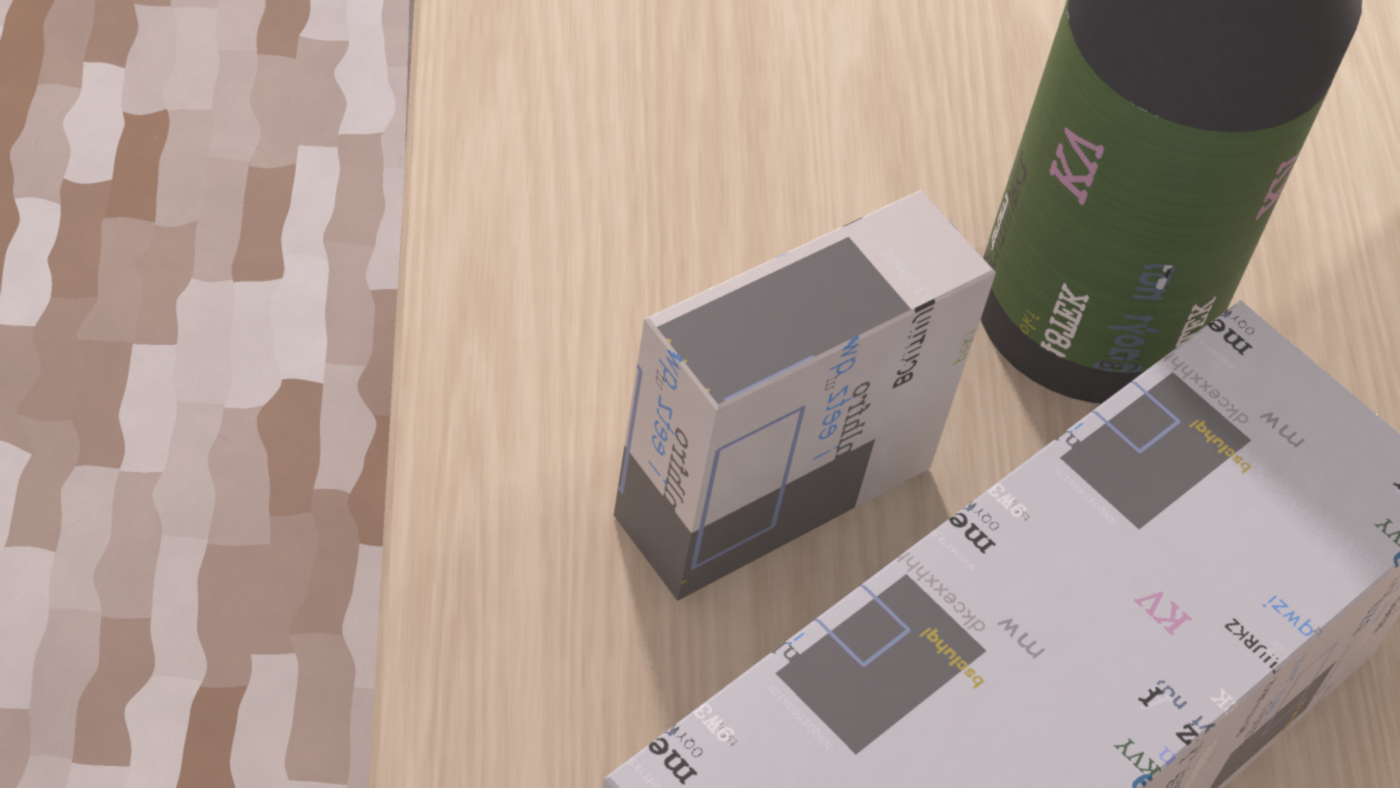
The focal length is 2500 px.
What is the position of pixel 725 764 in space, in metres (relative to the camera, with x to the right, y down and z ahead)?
(0.005, 0.077, 0.521)

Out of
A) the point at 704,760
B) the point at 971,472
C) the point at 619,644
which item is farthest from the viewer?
the point at 971,472

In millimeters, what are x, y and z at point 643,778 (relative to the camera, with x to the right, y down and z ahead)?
(-12, 79, 517)

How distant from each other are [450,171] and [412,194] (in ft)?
0.045

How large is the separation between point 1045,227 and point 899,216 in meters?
0.059

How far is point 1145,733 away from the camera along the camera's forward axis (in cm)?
53.7

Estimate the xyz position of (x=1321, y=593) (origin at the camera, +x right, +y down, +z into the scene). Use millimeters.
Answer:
(140, 45, 564)

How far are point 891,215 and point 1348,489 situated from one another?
125mm

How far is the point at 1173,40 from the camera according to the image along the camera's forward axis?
1.896 ft

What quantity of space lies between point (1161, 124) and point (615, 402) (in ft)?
0.536

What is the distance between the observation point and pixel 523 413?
0.659 m

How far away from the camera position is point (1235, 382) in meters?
0.596

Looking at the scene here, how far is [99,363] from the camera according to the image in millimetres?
1508

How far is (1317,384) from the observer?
59.9cm

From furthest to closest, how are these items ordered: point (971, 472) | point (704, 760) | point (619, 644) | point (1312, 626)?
1. point (971, 472)
2. point (619, 644)
3. point (1312, 626)
4. point (704, 760)

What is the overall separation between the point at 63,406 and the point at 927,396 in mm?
964

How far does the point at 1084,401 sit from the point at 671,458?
14.2 cm

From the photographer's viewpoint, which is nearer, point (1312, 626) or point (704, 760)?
point (704, 760)

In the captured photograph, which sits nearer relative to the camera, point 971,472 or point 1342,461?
point 1342,461

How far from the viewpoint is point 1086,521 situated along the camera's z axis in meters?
0.568

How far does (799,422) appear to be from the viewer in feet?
1.948

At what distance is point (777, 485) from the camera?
2.013 feet

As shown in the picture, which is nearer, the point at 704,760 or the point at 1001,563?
the point at 704,760
